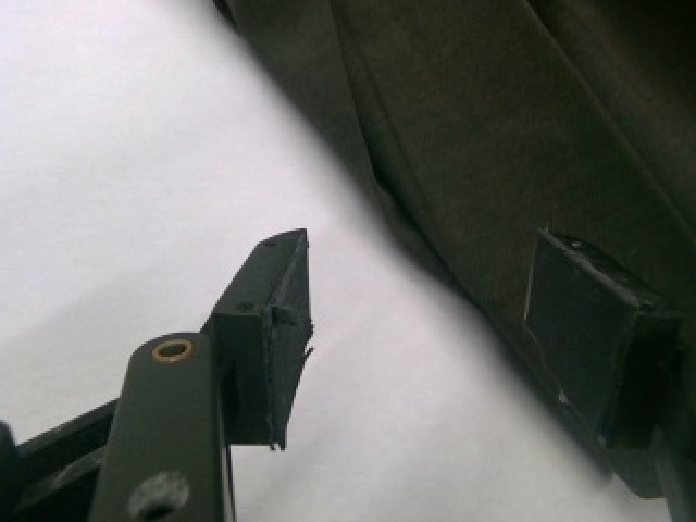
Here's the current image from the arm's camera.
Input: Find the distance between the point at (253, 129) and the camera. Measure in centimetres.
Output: 19.8 cm
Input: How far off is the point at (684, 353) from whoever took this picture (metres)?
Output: 0.067 m
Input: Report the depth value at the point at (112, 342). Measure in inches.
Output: 5.6 in
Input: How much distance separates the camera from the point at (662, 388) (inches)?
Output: 2.8 in
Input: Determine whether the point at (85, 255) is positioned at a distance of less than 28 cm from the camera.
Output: yes
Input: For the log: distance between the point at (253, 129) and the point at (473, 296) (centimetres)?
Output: 11.3 cm
